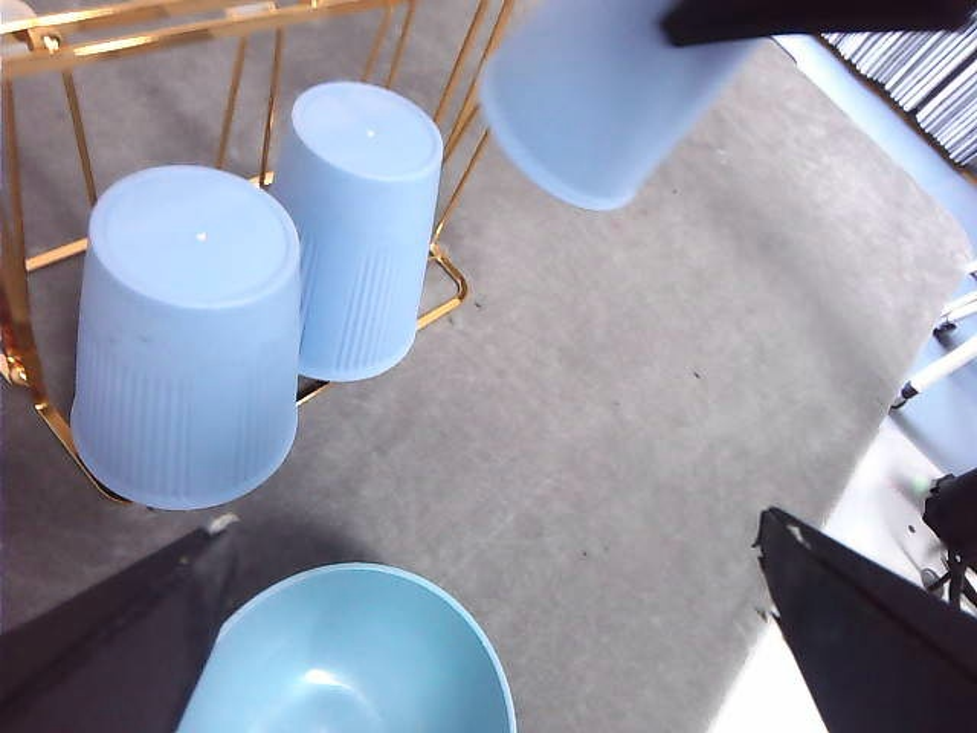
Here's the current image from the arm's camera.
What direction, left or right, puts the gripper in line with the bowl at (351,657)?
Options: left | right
left
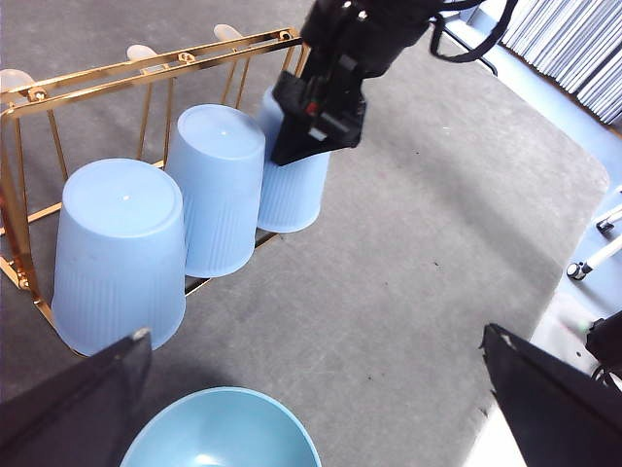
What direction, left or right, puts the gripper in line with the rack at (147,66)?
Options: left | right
left
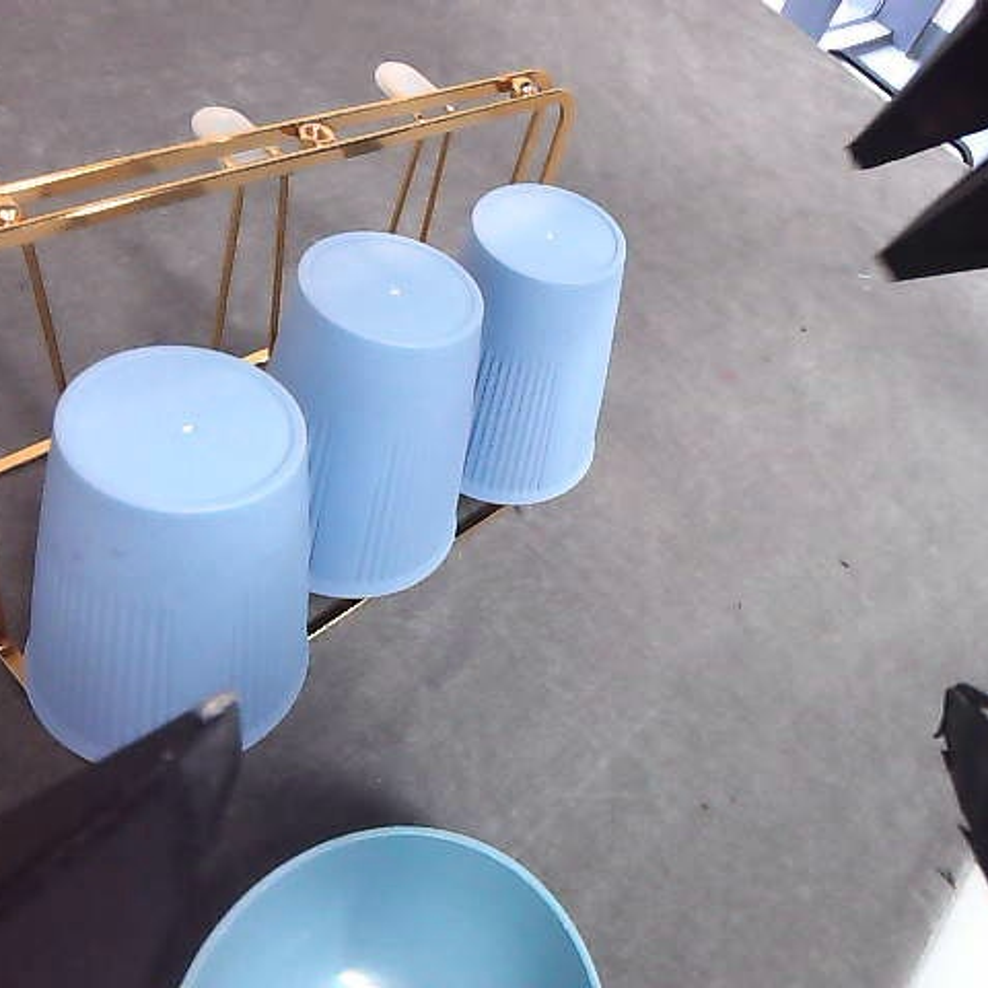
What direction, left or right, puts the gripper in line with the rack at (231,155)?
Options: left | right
left
